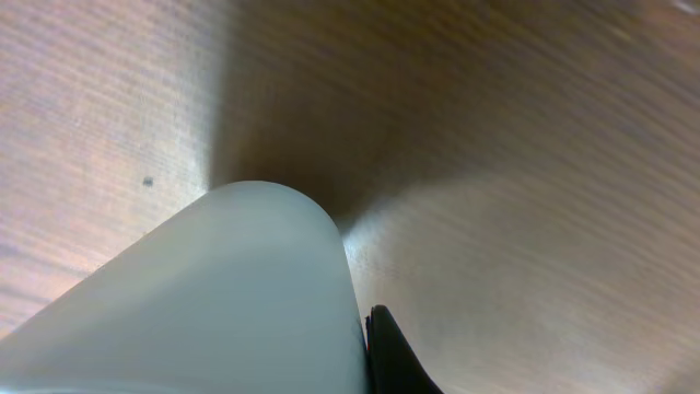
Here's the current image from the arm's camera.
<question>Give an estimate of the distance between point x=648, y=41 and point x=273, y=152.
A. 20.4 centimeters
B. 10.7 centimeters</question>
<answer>B</answer>
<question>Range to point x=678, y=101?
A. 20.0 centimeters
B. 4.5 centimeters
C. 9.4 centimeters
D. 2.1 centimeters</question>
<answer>C</answer>
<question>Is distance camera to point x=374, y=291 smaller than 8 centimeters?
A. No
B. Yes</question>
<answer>A</answer>
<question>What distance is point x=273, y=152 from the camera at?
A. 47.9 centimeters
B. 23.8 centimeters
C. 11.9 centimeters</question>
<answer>C</answer>
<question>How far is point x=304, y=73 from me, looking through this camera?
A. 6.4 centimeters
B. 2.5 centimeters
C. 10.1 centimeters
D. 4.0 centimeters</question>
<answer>C</answer>
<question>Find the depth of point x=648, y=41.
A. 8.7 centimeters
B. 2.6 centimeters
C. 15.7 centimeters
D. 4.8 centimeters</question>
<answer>A</answer>
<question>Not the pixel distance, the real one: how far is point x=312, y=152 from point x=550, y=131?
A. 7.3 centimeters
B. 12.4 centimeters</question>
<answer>A</answer>
